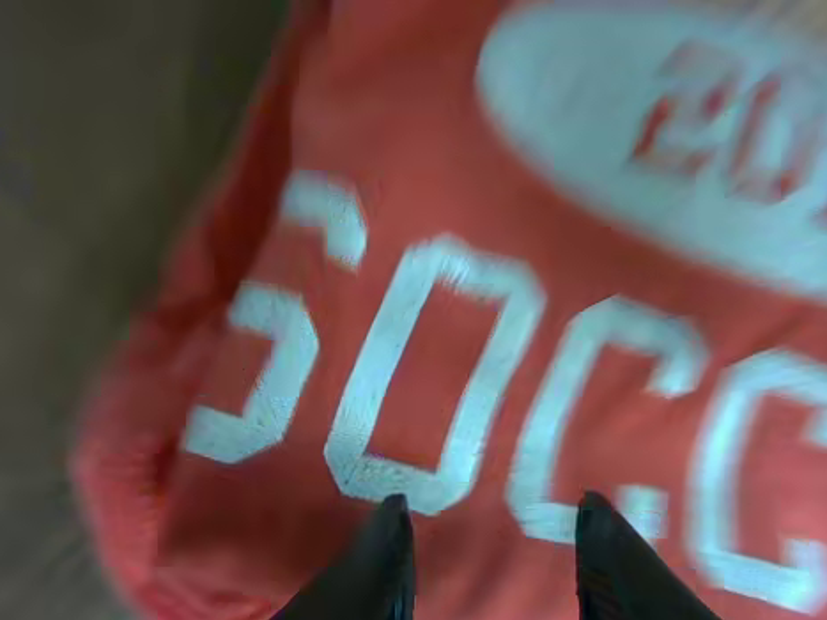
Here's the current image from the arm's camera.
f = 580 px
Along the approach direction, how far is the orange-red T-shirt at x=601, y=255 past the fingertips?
2.1 in
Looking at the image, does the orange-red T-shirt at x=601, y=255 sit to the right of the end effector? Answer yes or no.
yes
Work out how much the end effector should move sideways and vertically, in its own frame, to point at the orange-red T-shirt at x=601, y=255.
right: 0.9 in, then up: 1.1 in
